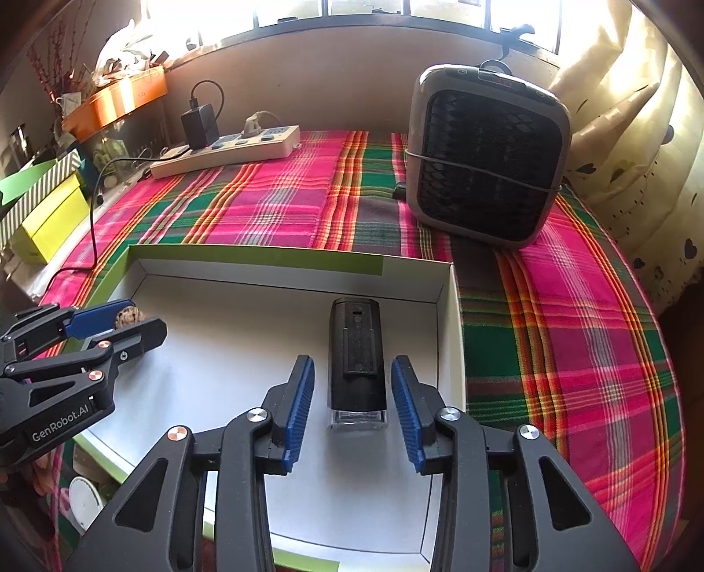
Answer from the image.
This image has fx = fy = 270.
Which one is more distant from the lens: point (x=254, y=163) or point (x=253, y=316)? Format: JSON
Answer:
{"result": "point (x=254, y=163)"}
what depth is point (x=413, y=498) at
(Unit: centimeters) Format: JSON
Answer:
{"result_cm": 9.5}
distance camera point (x=440, y=420)
(Unit: centimeters) Format: JSON
Answer:
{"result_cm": 7.5}
Which is the more faraway one, point (x=486, y=321) or point (x=169, y=207)? Format: JSON
Answer:
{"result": "point (x=169, y=207)"}
How far is point (x=460, y=333) from me, looking through this camera (centimeters)? Format: JSON
Answer:
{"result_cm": 10.8}
